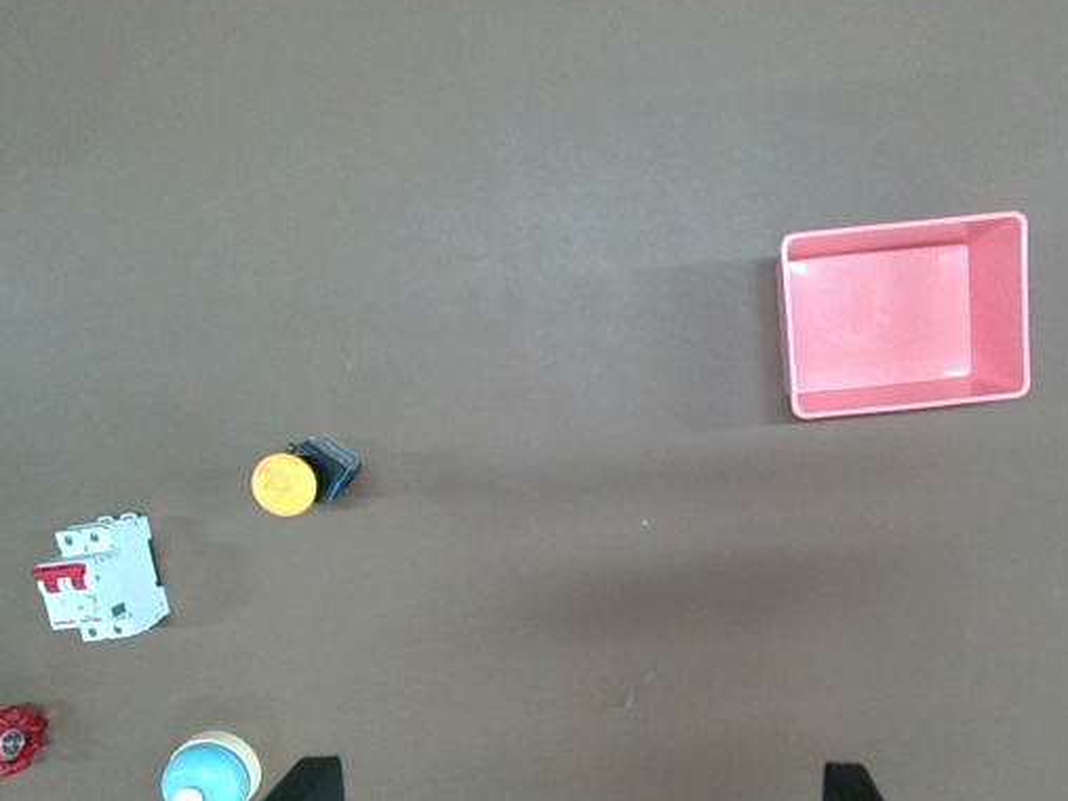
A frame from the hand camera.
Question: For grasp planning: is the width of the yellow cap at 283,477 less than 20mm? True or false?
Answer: False.

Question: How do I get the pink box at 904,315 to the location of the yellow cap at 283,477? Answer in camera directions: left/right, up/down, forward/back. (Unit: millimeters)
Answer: 395mm left; 110mm down; 59mm back.

